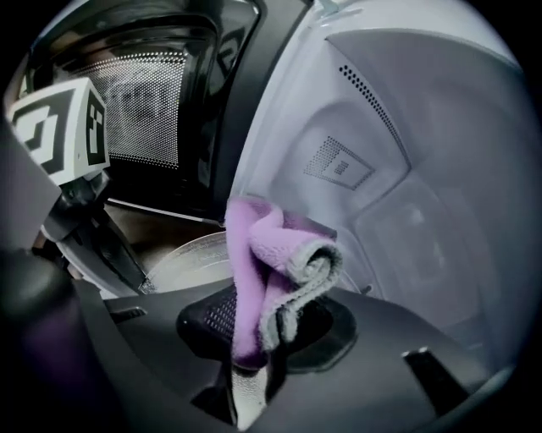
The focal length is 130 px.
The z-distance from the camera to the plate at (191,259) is 0.116 m.
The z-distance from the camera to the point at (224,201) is 0.145 m.
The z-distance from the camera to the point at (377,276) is 0.203 m.
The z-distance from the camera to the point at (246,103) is 0.069 m.
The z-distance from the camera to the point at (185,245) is 0.118 m.
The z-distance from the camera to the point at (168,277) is 0.104 m.
